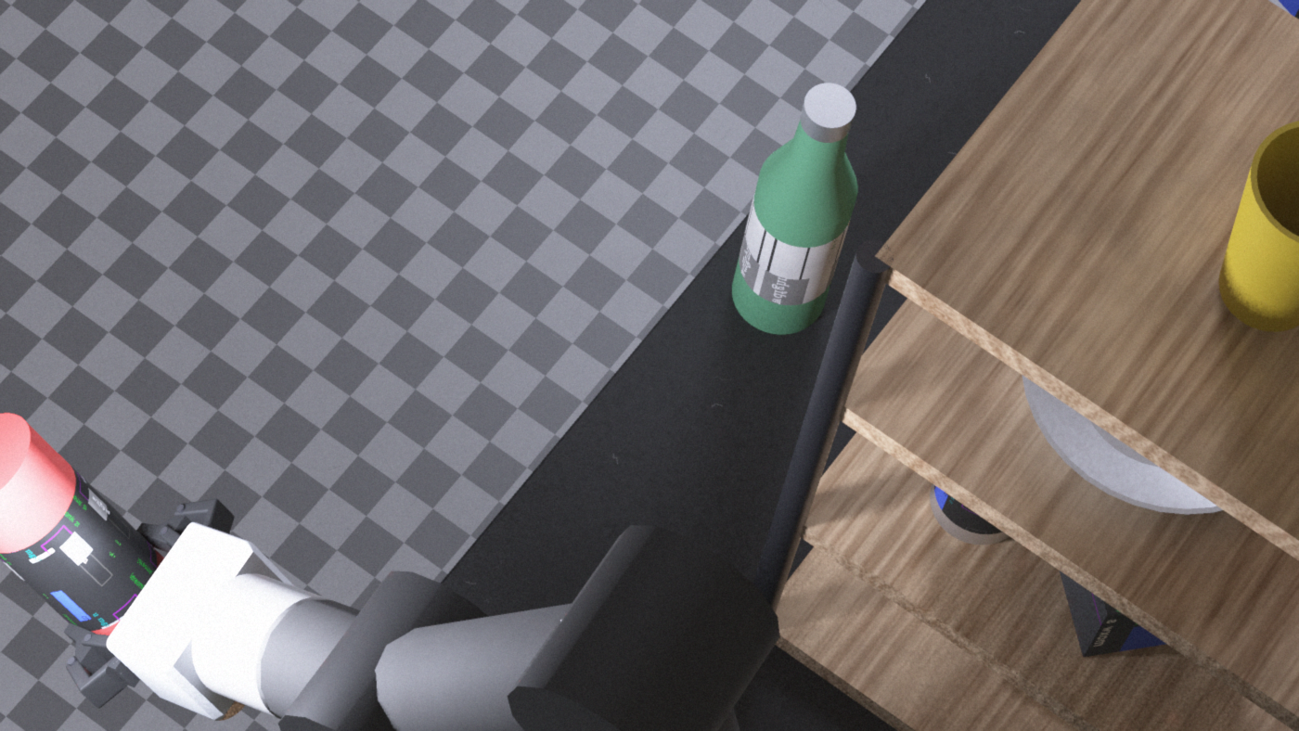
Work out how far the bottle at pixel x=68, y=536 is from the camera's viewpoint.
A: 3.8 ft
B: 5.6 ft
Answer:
B
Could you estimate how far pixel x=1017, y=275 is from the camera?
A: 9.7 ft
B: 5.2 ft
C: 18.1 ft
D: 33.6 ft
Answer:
B
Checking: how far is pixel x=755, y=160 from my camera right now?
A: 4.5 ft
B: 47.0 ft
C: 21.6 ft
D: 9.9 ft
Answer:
D
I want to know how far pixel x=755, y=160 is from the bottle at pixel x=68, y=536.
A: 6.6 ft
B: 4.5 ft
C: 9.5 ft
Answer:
B
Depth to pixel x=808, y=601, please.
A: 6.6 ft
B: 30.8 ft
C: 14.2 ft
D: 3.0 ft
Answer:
A
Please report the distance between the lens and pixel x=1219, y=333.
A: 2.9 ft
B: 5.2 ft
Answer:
B
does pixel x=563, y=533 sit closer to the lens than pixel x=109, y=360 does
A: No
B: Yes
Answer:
B
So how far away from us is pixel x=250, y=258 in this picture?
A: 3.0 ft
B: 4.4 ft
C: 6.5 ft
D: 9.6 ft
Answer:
D
